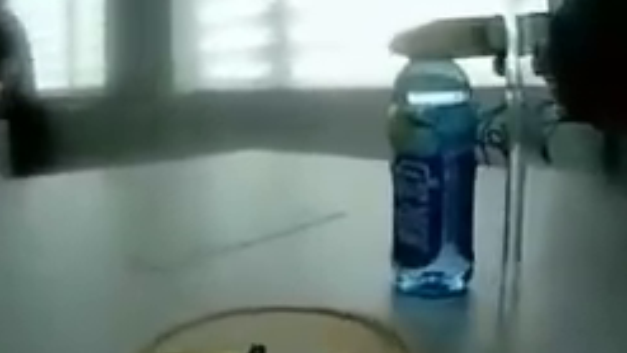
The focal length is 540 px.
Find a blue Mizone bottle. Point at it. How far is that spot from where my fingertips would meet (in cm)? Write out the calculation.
Where the fingertips would meet: at (274, 328), depth ≈ 12.4 cm
Blue Mizone bottle: at (432, 102), depth ≈ 38.8 cm
Forward = object depth − fingertip depth = 38.8 − 12.4 = 26.4 cm
Right of the fingertips ≈ 11.2 cm
Down from the fingertips ≈ -6.4 cm
Straight-line distance = √(forward² + right² + down²) = √(26.4² + 11.2² + (-6.4)²) = 29.4 cm
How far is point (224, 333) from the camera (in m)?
0.337
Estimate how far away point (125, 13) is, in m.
2.850
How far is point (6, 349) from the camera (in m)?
0.308
